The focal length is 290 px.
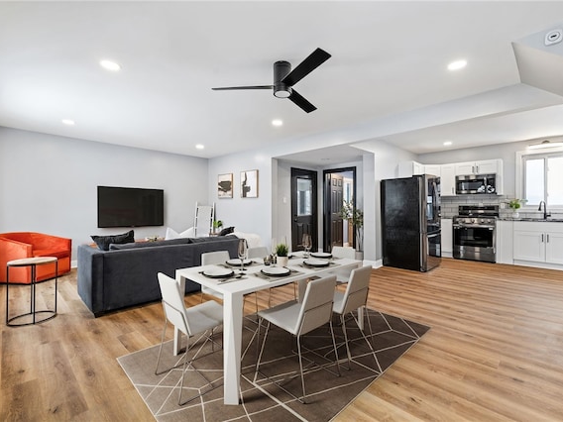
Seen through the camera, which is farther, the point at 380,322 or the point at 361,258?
the point at 361,258

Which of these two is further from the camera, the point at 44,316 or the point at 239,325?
the point at 44,316

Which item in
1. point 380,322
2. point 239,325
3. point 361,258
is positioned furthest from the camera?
point 361,258

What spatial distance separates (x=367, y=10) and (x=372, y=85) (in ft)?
4.21

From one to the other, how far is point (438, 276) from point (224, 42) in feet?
15.6

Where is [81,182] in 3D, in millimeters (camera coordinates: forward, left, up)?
(5968, 4022, 570)

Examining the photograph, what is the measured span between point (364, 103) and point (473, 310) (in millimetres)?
2883

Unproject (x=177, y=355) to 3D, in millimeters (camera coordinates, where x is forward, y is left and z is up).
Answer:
(2442, 863, -1208)

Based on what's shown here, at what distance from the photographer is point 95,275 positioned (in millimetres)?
3229

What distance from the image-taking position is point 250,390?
6.48 feet

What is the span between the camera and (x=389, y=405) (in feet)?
5.87

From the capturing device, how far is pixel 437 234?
18.5 feet

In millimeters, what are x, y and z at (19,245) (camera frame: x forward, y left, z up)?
(4434, 3892, -509)

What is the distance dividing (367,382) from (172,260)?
2.76 meters

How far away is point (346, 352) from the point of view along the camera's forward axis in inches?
98.0

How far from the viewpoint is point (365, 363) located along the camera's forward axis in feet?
7.49

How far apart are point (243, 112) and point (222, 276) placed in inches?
109

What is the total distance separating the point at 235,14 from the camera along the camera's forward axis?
2061 millimetres

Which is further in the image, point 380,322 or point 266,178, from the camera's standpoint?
point 266,178

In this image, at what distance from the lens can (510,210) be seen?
601cm

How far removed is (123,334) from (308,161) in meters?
5.20

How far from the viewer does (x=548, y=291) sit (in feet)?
13.0

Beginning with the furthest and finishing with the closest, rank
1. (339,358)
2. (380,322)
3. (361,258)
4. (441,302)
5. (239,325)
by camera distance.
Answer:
(361,258) > (441,302) > (380,322) > (339,358) > (239,325)
